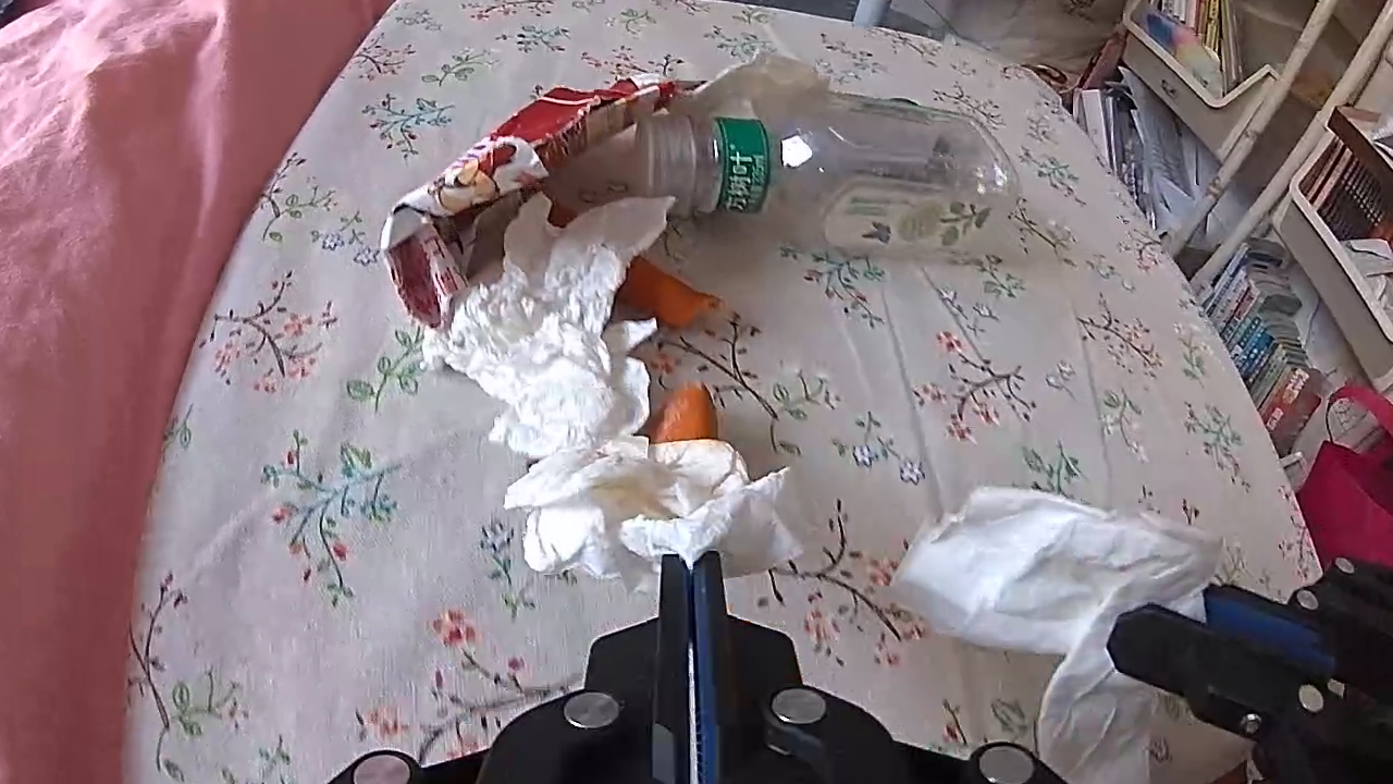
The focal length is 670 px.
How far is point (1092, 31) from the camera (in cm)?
79.6
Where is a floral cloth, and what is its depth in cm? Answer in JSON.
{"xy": [340, 589], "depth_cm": 16.4}
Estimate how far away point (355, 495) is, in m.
0.180
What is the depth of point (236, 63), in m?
0.250
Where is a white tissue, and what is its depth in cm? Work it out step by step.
Location: (532, 333)
Edges: (455, 311), (650, 333)
Size in pixels = sqrt((650 - 455)^2 + (333 - 311)^2) = 196 px
Real size: about 6.3 cm
Distance from the camera = focal length * real size / size in pixels = 670 * 6.3 / 196 = 21.5 cm
